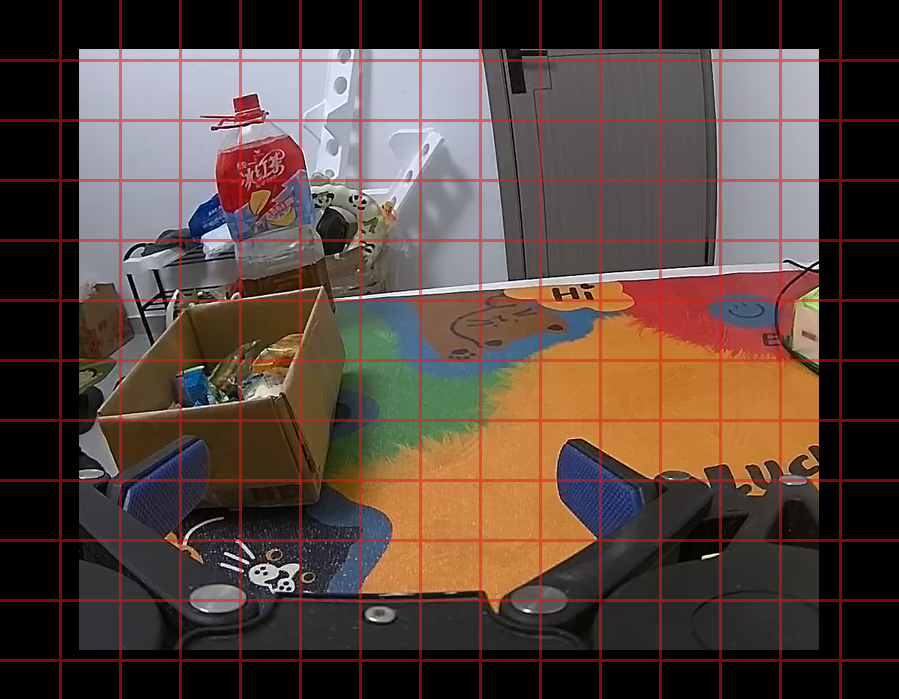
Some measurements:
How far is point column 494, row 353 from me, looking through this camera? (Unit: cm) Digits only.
56.4
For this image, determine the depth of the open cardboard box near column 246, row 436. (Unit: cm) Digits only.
34.7
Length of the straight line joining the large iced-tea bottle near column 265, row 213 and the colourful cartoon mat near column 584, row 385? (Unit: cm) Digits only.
38.1
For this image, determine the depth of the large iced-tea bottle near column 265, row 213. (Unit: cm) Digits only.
56.5
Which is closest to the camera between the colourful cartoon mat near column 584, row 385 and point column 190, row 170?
colourful cartoon mat near column 584, row 385
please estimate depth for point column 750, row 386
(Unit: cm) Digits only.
45.0
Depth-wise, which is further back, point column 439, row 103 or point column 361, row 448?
point column 439, row 103
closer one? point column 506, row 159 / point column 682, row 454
point column 682, row 454
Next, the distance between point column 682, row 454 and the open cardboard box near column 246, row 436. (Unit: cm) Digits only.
32.0
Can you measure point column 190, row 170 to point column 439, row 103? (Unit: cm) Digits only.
108.1
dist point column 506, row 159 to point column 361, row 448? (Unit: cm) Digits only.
170.1
